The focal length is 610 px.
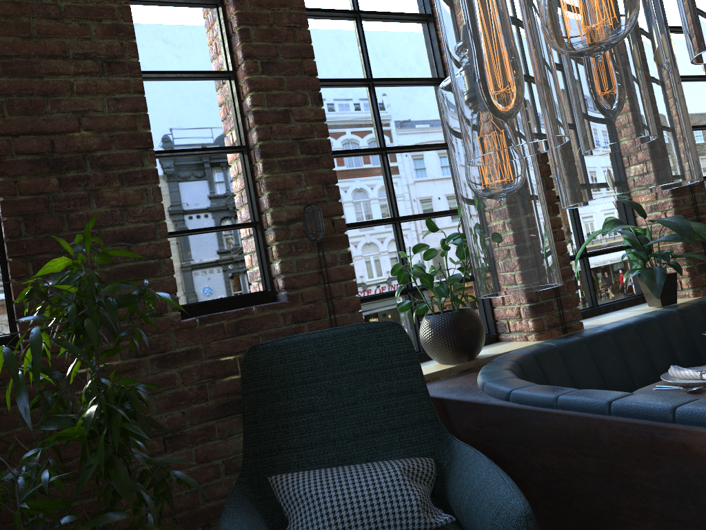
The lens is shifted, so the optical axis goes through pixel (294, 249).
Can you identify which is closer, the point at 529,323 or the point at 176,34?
the point at 176,34

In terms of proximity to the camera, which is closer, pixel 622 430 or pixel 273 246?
pixel 622 430

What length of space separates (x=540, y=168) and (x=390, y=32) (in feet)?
3.29

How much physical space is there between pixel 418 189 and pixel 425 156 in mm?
182

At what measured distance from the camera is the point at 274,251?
234 centimetres

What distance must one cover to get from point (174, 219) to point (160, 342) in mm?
487

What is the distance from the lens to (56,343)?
1401 mm

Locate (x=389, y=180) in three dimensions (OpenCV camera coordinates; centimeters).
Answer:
(45, -33, 290)

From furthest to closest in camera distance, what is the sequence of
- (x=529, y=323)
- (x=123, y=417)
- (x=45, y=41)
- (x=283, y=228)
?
(x=529, y=323)
(x=283, y=228)
(x=45, y=41)
(x=123, y=417)

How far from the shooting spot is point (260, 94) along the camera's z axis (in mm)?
2366

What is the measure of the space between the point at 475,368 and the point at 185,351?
1250 mm

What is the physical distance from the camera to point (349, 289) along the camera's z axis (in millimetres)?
2417

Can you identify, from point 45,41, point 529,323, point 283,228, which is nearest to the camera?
point 45,41

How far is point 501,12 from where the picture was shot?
1.55 feet

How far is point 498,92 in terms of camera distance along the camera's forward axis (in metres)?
0.47

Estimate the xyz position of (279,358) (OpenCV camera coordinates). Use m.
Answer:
(-0.05, 0.37, 2.07)

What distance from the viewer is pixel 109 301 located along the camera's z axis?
155 centimetres

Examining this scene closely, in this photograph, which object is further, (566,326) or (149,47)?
(566,326)

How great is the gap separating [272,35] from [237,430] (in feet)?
5.00

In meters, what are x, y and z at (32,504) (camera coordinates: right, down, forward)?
(-0.61, 0.59, 1.40)

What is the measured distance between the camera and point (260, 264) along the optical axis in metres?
2.43

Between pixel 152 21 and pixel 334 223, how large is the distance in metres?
1.06

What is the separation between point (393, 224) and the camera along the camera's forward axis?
9.52ft
